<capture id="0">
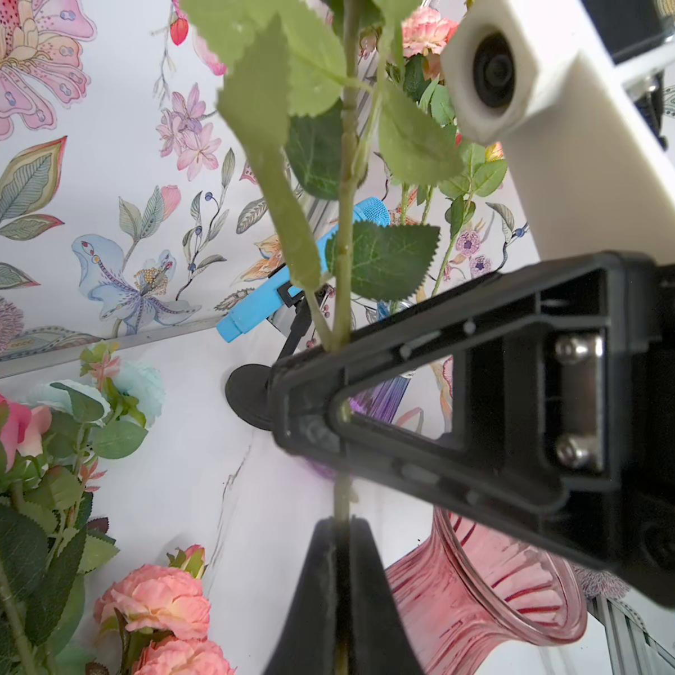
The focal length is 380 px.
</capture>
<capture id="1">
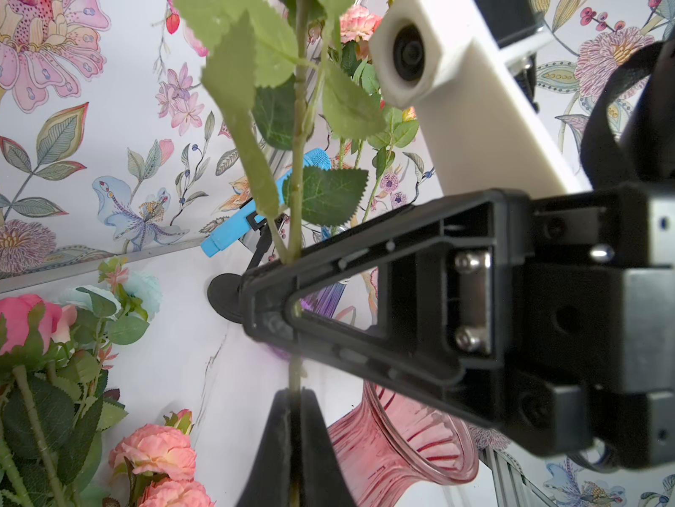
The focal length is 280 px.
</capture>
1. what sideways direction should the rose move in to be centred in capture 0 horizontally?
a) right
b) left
a) right
